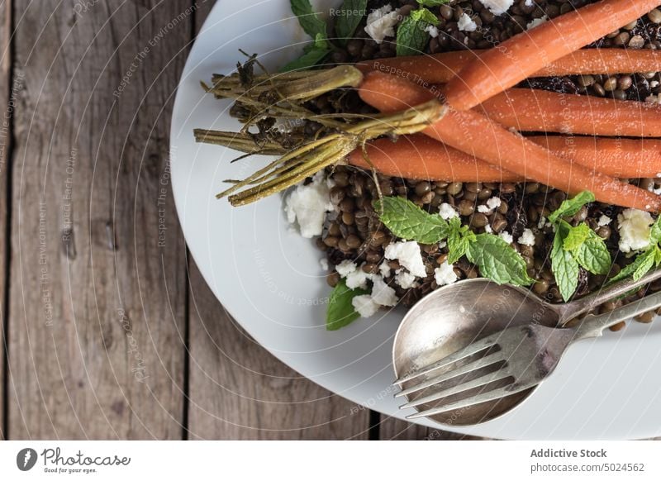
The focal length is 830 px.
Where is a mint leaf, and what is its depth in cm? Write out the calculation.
Location: (563, 264)
Opposite edges: (558, 224), (568, 299)
Span in the image = √((568 - 558)² + (299 - 224)²) = 76 px
Real span ≈ 3.4 cm
Distance = focal length · real span / span in the image = 830 · 3.4 / 76 = 37.1 cm
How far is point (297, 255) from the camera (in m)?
0.402
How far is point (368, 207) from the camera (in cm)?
37.5
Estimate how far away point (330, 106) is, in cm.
37.0
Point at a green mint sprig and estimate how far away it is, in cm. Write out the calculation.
Location: (457, 240)
Opposite edges: (374, 203), (533, 279)
Span in the image = √((533 - 374)² + (279 - 203)²) = 176 px
Real span ≈ 7.8 cm
Distance = focal length · real span / span in the image = 830 · 7.8 / 176 = 36.8 cm
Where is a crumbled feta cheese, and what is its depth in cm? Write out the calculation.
Location: (309, 207)
Opposite edges: (303, 236), (320, 173)
Span in the image = √((320 - 303)² + (236 - 173)²) = 65 px
Real span ≈ 3.1 cm
Distance = focal length · real span / span in the image = 830 · 3.1 / 65 = 39.6 cm
